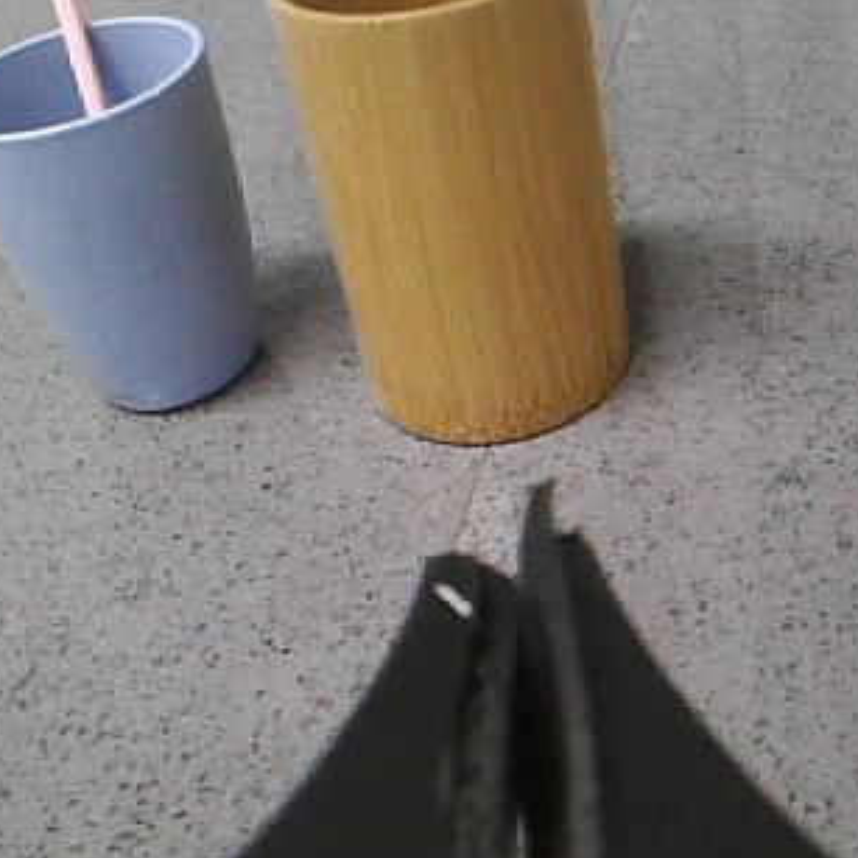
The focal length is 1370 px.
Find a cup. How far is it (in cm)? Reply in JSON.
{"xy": [113, 211], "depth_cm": 37.9}
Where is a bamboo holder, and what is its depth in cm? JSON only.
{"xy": [429, 23], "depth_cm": 31.9}
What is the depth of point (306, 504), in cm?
38.1
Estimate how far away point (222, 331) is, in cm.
42.0
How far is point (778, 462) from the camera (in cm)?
36.2
